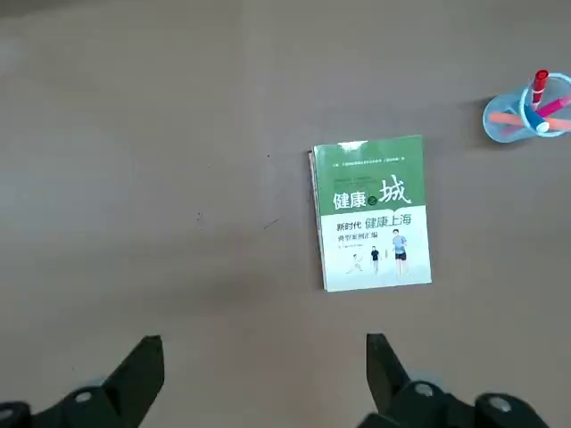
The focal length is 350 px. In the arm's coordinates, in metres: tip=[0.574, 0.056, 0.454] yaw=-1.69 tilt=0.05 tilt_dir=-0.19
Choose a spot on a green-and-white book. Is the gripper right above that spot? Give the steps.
Green-and-white book: pixel (368, 182)
Spot straight below the gripper: (281, 230)
Error right in the picture: about 0.139 m
Error up in the picture: about 0.082 m
Picture right, in the arm's axes = (cos(yaw), sin(yaw)) = (cos(-1.69), sin(-1.69)) = (-0.119, -0.993)
Picture up, in the arm's axes = (-sin(yaw), cos(yaw)) = (0.993, -0.119)
Move = error right * picture right + error up * picture up = 0.139 * (-0.119, -0.993) + 0.082 * (0.993, -0.119) = (0.065, -0.148) m
Goal = tip + move = (0.574, 0.056) + (0.065, -0.148) = (0.639, -0.092) m
Distance to move = sqrt(0.065^2 + (-0.148)^2) = 0.162 m
Lined up (within 0.02 m)? 0.162 >= 0.02, so no
